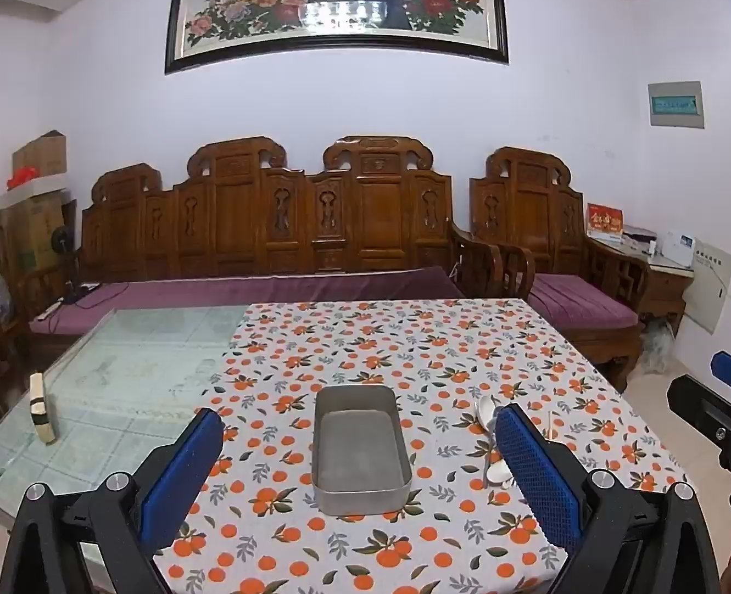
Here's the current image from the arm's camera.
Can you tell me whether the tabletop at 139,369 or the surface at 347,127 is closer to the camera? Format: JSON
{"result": "tabletop at 139,369"}
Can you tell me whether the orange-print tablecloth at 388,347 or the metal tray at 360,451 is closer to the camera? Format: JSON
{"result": "metal tray"}
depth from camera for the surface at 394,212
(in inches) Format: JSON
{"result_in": 61.8}
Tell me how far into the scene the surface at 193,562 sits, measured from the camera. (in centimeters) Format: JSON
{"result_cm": 26.5}
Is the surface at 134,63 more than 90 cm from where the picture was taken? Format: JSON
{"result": true}
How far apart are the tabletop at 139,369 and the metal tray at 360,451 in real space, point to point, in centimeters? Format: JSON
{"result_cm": 54.1}
